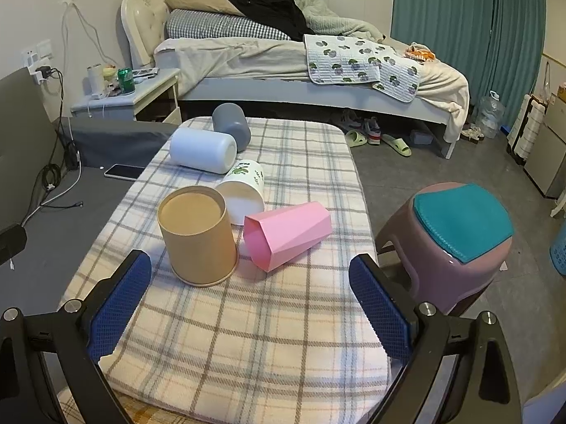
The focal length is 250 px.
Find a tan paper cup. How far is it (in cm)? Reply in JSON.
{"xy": [197, 235], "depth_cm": 22.8}
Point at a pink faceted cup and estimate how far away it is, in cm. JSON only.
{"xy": [285, 235], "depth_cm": 26.4}
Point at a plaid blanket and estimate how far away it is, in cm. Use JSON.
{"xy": [251, 338], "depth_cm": 22.3}
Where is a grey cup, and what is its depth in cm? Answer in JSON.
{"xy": [232, 126], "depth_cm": 46.0}
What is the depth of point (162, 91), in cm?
116.2
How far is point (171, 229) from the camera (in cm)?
23.6
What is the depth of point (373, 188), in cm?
117.0
